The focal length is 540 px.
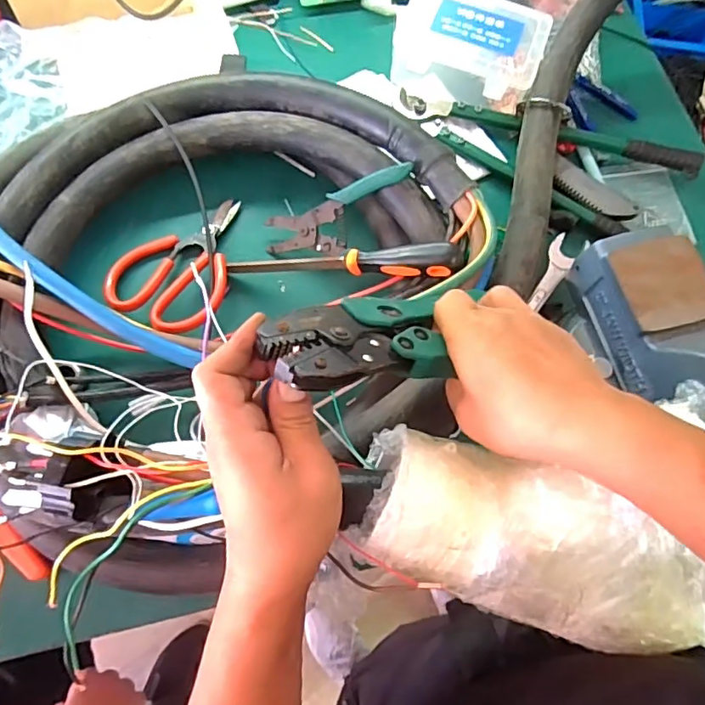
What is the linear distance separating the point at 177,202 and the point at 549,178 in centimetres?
40.3

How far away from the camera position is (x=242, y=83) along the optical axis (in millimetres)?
565

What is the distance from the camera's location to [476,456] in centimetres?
32.6

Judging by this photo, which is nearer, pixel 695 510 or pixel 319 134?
pixel 695 510

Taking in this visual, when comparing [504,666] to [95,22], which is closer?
[504,666]

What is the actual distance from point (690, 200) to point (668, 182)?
0.106ft

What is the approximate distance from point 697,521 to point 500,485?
0.10m

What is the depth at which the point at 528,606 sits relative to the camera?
1.095 ft

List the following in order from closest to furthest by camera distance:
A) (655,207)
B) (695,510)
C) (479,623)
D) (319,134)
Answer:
(695,510) < (479,623) < (319,134) < (655,207)

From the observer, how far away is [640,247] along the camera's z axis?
454 mm

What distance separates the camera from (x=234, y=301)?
0.58m

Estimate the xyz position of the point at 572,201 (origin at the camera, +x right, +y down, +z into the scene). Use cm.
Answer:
(24.5, -16.7, 60.2)

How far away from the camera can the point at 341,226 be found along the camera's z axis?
22.00 inches

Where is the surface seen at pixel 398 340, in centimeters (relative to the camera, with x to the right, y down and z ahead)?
(2.7, -0.7, 31.5)

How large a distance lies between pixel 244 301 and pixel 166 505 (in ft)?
0.92

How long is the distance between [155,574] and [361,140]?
0.45m

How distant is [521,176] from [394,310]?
0.32 meters

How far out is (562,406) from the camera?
0.27 metres

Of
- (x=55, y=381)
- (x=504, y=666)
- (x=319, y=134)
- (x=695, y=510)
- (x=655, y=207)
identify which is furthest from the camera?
(x=655, y=207)

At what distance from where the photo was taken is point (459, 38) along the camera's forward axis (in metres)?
0.63

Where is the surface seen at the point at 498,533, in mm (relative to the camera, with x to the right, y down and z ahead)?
(80, 100, 299)

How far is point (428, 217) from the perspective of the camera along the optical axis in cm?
52.6
